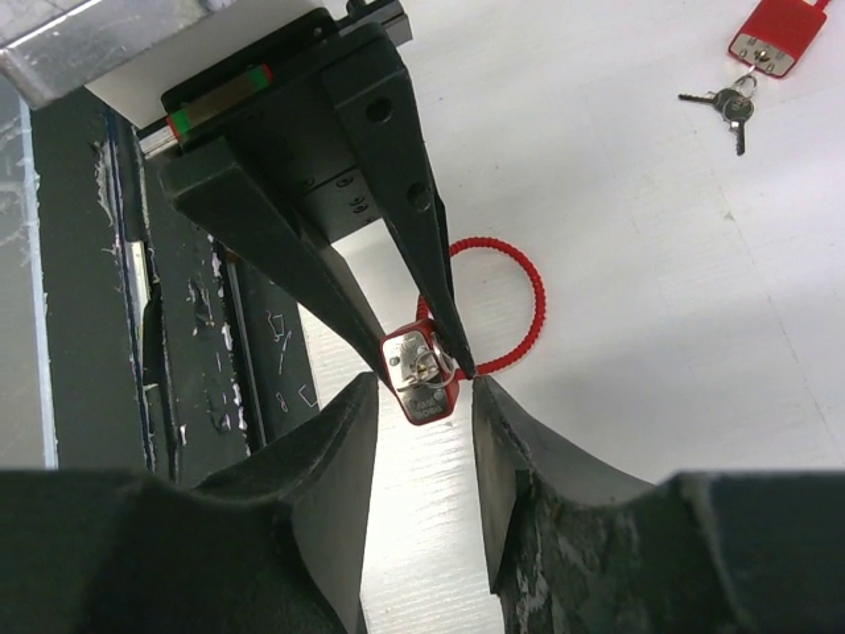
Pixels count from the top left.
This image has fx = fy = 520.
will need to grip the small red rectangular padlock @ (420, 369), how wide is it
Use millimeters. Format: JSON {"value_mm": 22}
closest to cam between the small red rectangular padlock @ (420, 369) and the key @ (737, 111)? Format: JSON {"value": "small red rectangular padlock"}
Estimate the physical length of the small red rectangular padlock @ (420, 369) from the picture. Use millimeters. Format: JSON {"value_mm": 33}
